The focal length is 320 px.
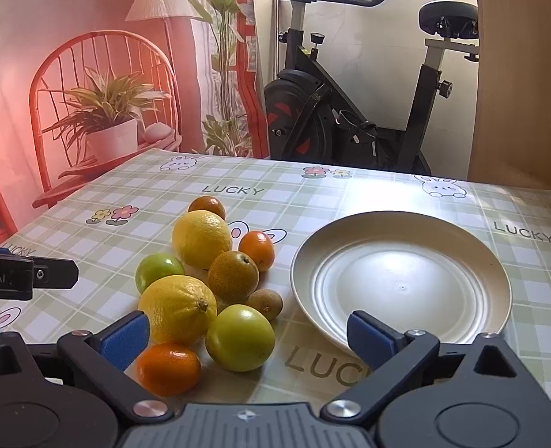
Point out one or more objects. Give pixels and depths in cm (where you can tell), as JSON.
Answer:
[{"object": "empty cream plate", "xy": [401, 277], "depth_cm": 28.2}, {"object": "small kiwi", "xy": [266, 304]}]

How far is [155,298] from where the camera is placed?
0.211 m

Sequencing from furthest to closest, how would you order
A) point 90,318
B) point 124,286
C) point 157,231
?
point 157,231
point 124,286
point 90,318

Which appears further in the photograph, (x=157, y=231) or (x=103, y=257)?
(x=157, y=231)

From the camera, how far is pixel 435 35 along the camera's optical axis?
0.750 m

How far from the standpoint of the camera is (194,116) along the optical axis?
931 mm

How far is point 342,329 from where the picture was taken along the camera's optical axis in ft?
0.772

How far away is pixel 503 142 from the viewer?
1.644 feet

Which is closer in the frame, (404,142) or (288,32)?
(404,142)

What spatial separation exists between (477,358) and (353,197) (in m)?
0.374

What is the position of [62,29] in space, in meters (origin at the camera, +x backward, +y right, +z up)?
(-0.530, -0.465, 0.447)

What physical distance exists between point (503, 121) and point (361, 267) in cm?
45.6

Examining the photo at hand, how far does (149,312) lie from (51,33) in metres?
0.700

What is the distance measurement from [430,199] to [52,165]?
0.754m

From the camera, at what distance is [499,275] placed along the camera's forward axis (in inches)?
9.40

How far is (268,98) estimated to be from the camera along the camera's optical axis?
1.360 metres

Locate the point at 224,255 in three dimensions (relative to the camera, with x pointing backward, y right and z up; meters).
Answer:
(-0.271, -0.042, -0.026)

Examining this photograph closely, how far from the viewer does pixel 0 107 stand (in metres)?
0.477
